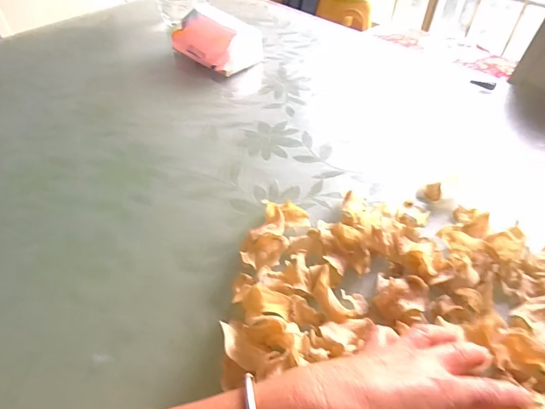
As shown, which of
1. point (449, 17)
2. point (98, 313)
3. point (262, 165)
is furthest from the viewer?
point (449, 17)

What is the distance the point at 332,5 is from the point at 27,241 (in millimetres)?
2021

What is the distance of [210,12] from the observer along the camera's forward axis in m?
0.67

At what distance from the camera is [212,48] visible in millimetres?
651

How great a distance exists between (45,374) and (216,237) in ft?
0.62

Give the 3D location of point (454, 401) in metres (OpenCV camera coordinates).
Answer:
(0.111, 0.120, 0.234)

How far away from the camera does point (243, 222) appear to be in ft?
1.41

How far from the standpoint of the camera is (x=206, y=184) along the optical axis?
46.6cm

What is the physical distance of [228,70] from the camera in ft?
2.11

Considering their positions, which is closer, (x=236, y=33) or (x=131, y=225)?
(x=131, y=225)

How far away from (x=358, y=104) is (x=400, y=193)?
0.636ft

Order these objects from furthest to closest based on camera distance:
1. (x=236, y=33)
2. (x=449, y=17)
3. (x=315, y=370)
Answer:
(x=449, y=17)
(x=236, y=33)
(x=315, y=370)

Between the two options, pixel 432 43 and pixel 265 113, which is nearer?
pixel 265 113

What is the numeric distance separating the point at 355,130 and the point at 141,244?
0.33m

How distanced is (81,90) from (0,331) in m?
0.39

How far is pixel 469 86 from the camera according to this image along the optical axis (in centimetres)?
62.0

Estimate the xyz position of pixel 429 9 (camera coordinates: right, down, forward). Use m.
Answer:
(0.882, -1.098, 2.143)

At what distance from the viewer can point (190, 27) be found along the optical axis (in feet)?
2.18

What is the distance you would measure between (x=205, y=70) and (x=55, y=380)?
0.52 m

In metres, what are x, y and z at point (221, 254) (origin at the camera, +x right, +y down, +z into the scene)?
(-0.053, 0.052, 0.400)

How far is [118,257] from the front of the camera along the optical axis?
1.268 ft

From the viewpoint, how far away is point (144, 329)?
0.34 m

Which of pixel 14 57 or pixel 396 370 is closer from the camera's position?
pixel 396 370
